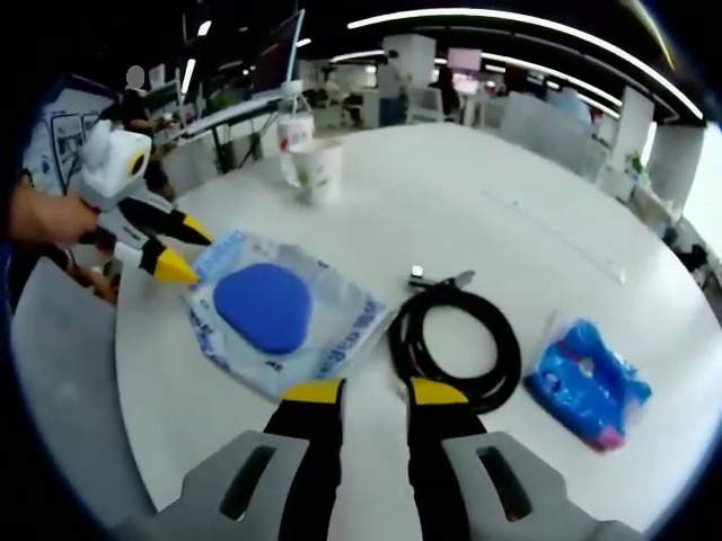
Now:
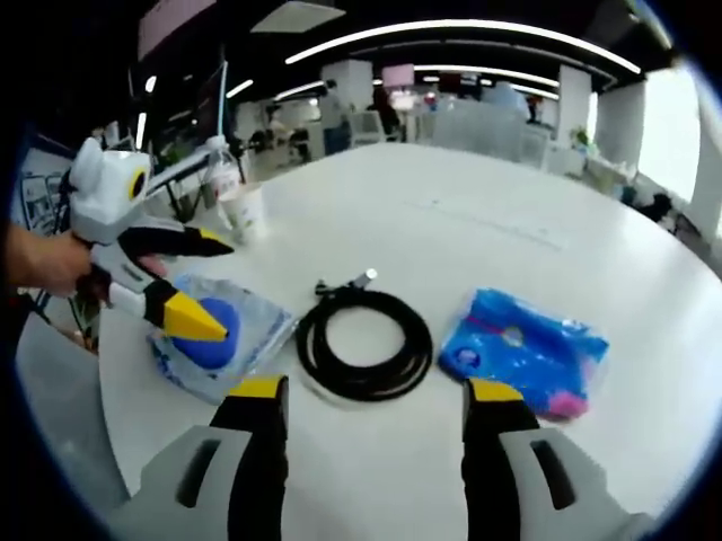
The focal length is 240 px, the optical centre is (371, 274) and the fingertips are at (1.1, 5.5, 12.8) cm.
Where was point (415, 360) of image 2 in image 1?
[506, 378]
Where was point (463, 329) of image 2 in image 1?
[551, 352]
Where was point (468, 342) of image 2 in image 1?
[553, 366]
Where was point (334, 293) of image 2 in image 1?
[429, 288]
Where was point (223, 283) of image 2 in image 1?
[290, 248]
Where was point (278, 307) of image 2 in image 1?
[364, 292]
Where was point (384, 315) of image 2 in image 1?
[477, 320]
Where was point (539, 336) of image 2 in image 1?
[605, 371]
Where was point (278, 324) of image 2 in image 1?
[368, 314]
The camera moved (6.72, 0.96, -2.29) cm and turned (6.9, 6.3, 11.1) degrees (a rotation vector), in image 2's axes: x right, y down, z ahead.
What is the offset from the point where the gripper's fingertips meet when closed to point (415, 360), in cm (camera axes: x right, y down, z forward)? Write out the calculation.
In image 1: (506, 378)
Lens distortion: too large to triangulate
Estimated depth ~ 17.1 cm
Right of the camera ~ 3.3 cm
Down from the camera ~ 6.5 cm
Offset = (right, down, depth) - fingertips = (3.3, 6.5, 17.1) - (1.1, 5.5, 12.8) = (2.2, 1.0, 4.3) cm
Would closing now pinch that exact spot? no
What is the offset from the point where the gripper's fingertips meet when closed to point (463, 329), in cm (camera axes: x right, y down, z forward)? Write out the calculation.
In image 1: (551, 352)
Lens distortion: too large to triangulate
Estimated depth ~ 17.5 cm
Right of the camera ~ 7.2 cm
Down from the camera ~ 4.3 cm
Offset = (right, down, depth) - fingertips = (7.2, 4.3, 17.5) - (1.1, 5.5, 12.8) = (6.1, -1.2, 4.7) cm
Would closing now pinch that exact spot? no
